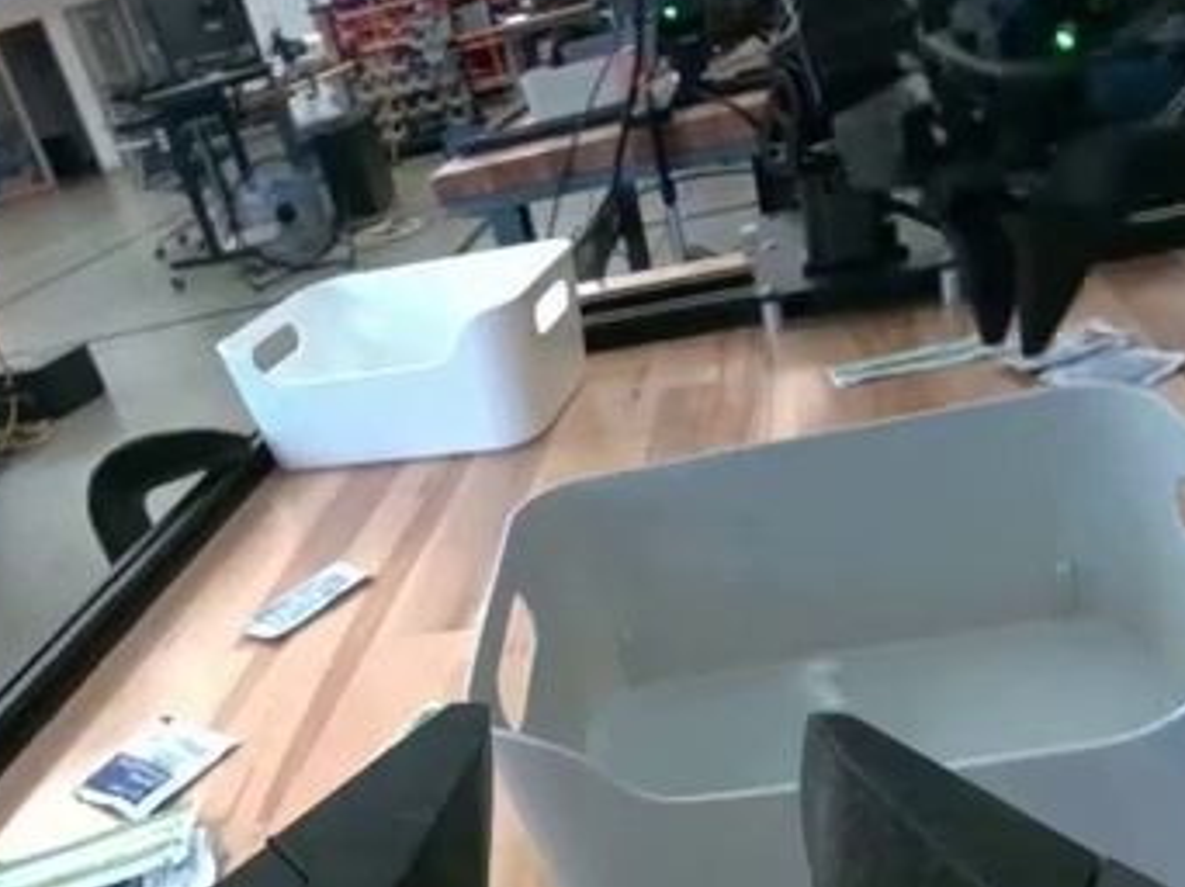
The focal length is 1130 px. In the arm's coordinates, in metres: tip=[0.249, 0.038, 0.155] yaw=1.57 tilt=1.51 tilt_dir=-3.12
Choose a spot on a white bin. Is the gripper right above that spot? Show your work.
White bin: pixel (930, 573)
Where the gripper would land: below the picture
Offset right in the picture ≈ 0.084 m
Offset up in the picture ≈ 0.247 m
Picture right, in the arm's axes = (cos(yaw), sin(yaw)) = (cos(1.57), sin(1.57)) = (0.001, 1.000)
Picture up, in the arm's axes = (-sin(yaw), cos(yaw)) = (-1.000, 0.001)
Move = offset right × picture right + offset up × picture up = 0.084 × (0.001, 1.000) + 0.247 × (-1.000, 0.001) = (-0.247, 0.084) m
Goal = tip + move = (0.249, 0.038) + (-0.247, 0.084) = (0.002, 0.122) m
Distance to move = √((-0.247)² + 0.084²) = 0.261 m
Lined up (within 0.02 m)? 0.261 ≥ 0.02, so no
